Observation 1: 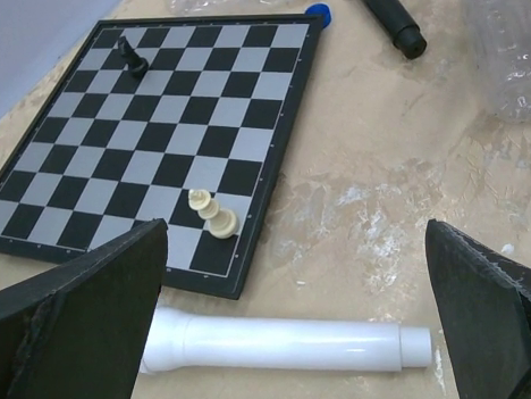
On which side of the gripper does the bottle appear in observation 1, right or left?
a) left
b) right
b) right
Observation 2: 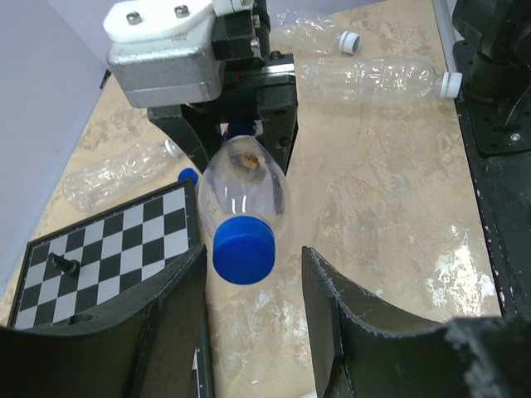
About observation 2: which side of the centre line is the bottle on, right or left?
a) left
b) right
b) right
